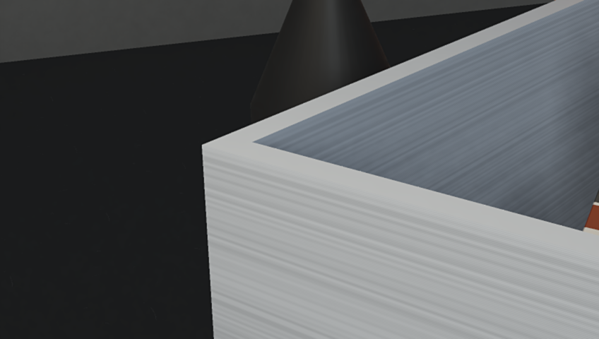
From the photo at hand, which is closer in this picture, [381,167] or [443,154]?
[381,167]

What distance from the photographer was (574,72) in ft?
1.860

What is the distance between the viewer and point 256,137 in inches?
14.55

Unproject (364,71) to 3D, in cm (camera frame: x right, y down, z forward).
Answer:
(3.0, -4.5, 48.2)

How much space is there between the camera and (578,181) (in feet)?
1.987

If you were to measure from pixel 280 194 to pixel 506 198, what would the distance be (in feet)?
0.719

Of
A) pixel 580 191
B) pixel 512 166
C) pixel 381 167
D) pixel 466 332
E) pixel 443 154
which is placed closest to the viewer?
pixel 466 332

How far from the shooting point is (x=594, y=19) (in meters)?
0.572

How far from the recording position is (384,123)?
16.91 inches

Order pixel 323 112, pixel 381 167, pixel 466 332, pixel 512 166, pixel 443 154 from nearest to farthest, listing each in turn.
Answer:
1. pixel 466 332
2. pixel 323 112
3. pixel 381 167
4. pixel 443 154
5. pixel 512 166

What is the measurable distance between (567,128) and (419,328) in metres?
0.283

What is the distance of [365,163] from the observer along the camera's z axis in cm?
42.5

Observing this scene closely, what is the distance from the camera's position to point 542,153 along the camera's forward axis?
1.830 feet

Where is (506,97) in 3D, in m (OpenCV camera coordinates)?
(0.101, -0.035, 0.510)

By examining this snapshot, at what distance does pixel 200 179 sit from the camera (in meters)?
2.691

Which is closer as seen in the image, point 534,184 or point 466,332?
point 466,332

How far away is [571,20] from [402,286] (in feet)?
0.906

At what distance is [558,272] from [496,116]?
0.746 feet

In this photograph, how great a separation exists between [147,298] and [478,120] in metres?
1.684

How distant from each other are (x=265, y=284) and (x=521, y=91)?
0.704 ft

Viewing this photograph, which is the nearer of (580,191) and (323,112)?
(323,112)

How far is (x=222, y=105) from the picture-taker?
10.658 ft

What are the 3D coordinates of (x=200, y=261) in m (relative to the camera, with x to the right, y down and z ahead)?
(-0.214, 0.199, 2.253)
